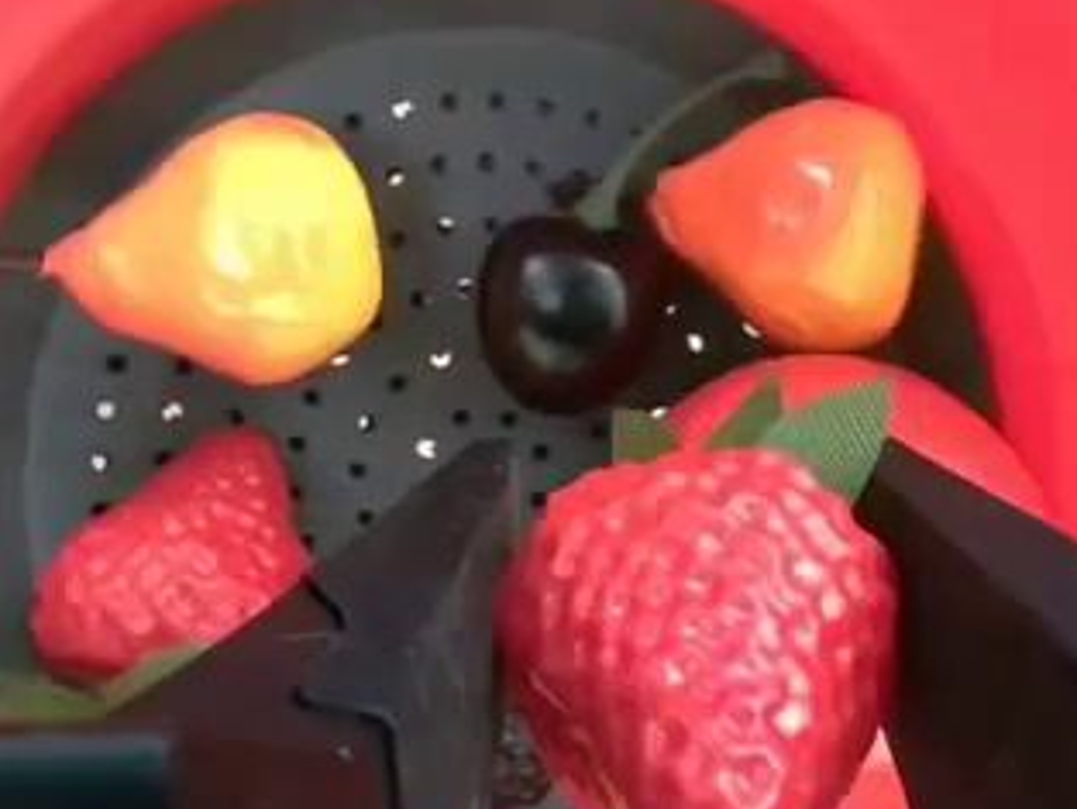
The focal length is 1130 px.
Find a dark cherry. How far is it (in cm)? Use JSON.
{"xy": [559, 304], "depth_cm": 13.5}
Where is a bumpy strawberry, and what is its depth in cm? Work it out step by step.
Position in the image: (686, 621)
Endpoints: (523, 541), (865, 753)
Span in the image = sqrt((865 - 523)**2 + (753 - 541)**2) = 402 px
Real span ~ 3.0 cm
Depth = focal length * real span / span in the image = 1130 * 3.0 / 402 = 8.4 cm
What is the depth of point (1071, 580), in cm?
7.4
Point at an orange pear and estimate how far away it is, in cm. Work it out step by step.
Position in the image: (800, 215)
Endpoints: (752, 126), (872, 342)
Span in the image = sqrt((872 - 752)**2 + (342 - 126)**2) = 247 px
Real span ~ 2.9 cm
Depth = focal length * real span / span in the image = 1130 * 2.9 / 247 = 13.3 cm
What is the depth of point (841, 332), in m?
0.133
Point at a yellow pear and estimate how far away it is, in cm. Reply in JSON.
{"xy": [235, 242], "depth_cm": 12.3}
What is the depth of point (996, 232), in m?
0.133
